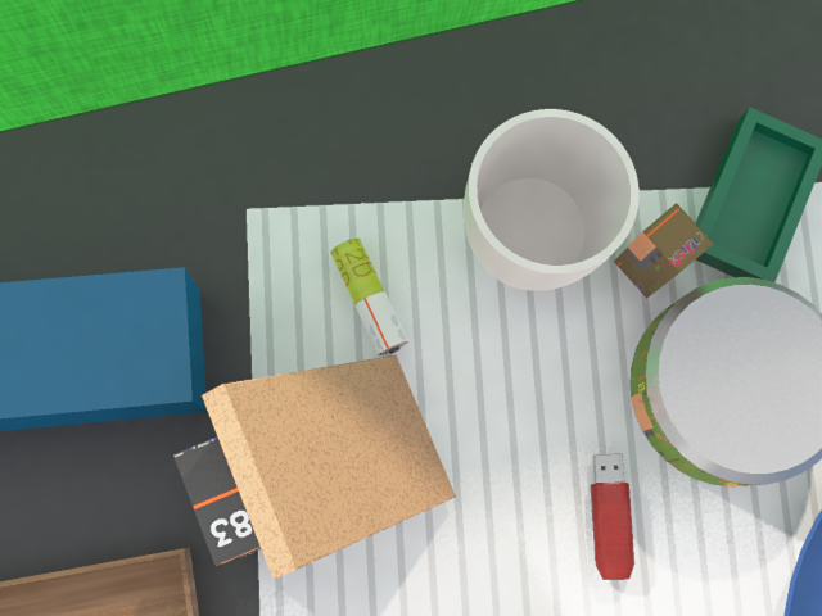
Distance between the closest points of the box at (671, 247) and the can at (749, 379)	8 millimeters
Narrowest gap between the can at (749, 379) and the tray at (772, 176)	6 millimeters
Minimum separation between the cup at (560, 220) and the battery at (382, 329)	41 millimeters
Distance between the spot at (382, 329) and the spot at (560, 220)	95 millimeters
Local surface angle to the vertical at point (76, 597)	90°
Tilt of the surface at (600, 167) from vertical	3°
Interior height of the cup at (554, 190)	58 millimeters
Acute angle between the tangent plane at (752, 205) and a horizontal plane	0°
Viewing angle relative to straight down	12°
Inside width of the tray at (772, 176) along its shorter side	28 millimeters
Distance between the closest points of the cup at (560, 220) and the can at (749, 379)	34 millimeters
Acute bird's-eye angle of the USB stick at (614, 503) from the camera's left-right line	88°
